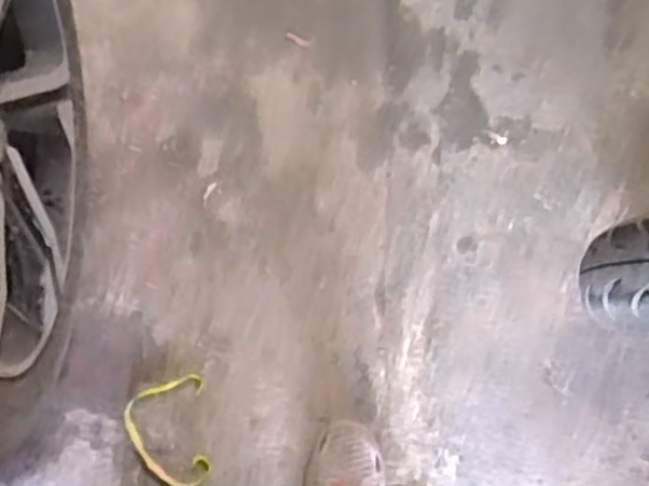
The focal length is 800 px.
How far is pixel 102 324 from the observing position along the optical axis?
1.21 metres

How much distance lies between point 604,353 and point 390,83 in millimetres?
531

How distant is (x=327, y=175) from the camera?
4.114 ft

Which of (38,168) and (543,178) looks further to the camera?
(543,178)

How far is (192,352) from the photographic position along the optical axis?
120.7 cm

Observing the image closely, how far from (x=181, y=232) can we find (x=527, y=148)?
0.55m

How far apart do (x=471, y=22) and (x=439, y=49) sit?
2.59 inches

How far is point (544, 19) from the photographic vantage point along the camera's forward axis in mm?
1275

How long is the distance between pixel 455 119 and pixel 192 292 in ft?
1.60

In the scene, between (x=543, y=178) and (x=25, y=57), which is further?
(x=543, y=178)

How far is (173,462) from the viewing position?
3.844 feet

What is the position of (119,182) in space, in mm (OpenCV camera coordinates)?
(-314, -92, 1228)

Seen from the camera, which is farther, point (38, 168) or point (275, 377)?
point (275, 377)

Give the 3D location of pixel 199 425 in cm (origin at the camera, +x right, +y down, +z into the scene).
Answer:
(-18.5, 27.0, 119.1)

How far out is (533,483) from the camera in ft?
3.94

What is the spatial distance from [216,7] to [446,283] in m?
0.56

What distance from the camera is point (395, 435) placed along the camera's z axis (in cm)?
120.9

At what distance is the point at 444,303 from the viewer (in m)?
1.22

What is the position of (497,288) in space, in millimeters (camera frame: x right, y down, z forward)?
(263, 69, 1223)

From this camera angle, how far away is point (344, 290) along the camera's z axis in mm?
1237

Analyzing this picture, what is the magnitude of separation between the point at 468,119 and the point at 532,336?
13.73 inches
